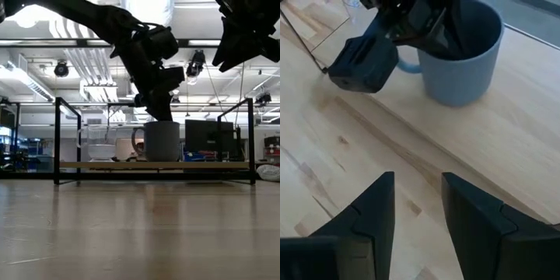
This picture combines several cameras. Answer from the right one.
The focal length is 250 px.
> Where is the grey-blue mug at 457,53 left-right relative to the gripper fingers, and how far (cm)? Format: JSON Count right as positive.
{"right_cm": 4.2}
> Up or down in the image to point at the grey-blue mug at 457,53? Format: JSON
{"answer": "up"}
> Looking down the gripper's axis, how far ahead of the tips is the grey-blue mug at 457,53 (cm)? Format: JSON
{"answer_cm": 15.4}
